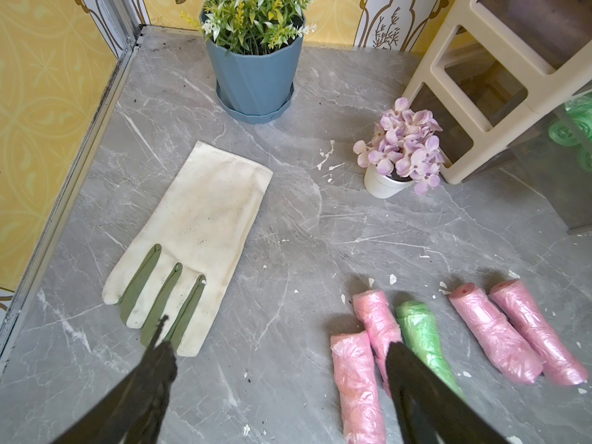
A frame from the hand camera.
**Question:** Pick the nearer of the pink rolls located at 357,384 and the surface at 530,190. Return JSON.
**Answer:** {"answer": "pink rolls located at 357,384"}

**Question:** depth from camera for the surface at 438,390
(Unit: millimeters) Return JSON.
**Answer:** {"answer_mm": 74}

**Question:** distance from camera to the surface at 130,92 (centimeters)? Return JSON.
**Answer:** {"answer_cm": 40.3}

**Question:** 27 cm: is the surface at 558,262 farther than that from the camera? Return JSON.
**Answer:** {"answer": true}

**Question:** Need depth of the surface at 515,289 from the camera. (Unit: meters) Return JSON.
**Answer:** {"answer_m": 0.316}

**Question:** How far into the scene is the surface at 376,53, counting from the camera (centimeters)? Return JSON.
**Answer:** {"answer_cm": 50.0}

